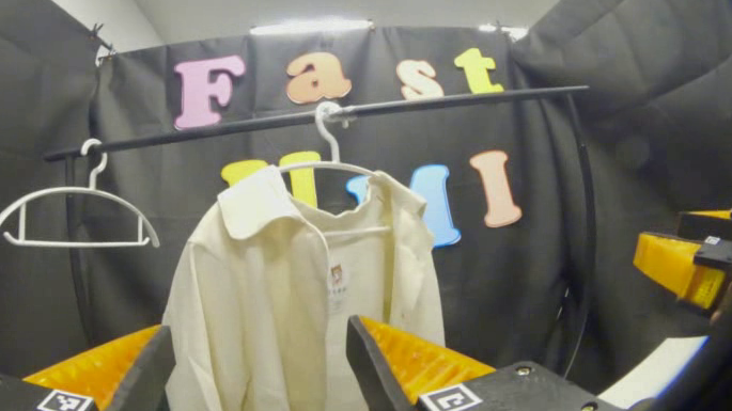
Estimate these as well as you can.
Of the black rail at (281, 121) and the spot at pixel (35, 258), which lies nearer to the camera?

The black rail at (281, 121).

Along the viewing direction, how far away is the spot at pixel (511, 241)? Answer in cm.

About 113.2cm.

What's the depth of the spot at pixel (419, 313) in this frame? Answer in cm.

About 49.5cm.

Would the spot at pixel (271, 21) be more than 160cm from the camera in this shot? Yes or no?

Yes.

Measured from the camera, is the spot at pixel (257, 392) farther than the spot at pixel (217, 53)? Yes or no?

No.

